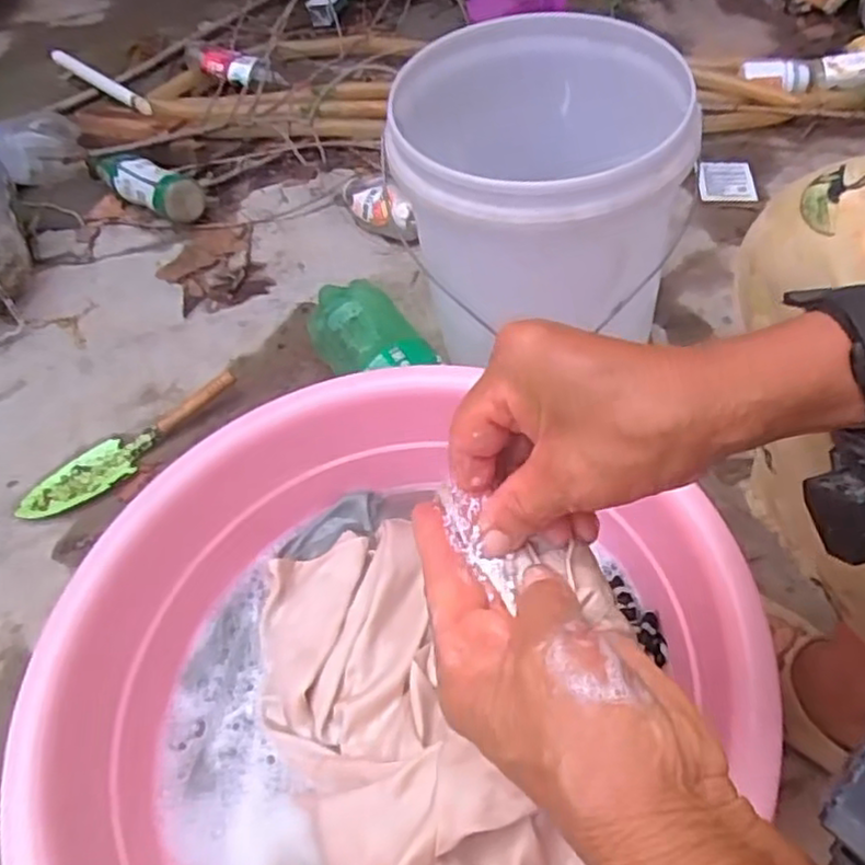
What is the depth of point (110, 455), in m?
0.833
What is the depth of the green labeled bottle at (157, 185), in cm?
112.3
